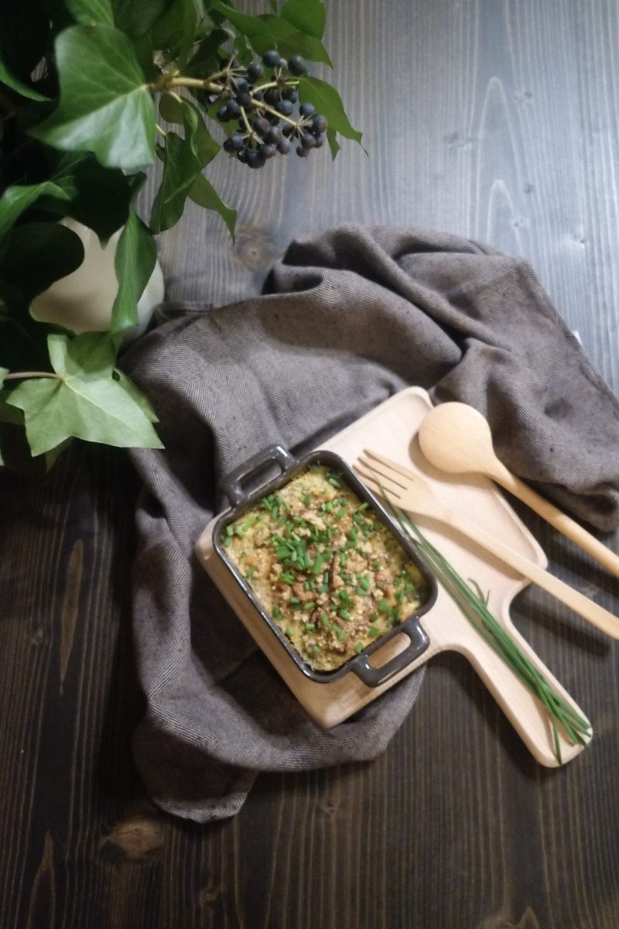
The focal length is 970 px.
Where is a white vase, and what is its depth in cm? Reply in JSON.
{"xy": [94, 289], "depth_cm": 56.9}
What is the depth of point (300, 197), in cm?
72.0
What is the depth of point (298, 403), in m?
0.670
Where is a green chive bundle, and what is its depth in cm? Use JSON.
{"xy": [501, 640], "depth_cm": 63.3}
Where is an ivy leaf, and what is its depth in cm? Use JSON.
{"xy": [82, 399], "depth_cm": 51.6}
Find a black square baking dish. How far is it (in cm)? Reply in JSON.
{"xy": [324, 566], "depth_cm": 61.9}
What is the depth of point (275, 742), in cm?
62.4
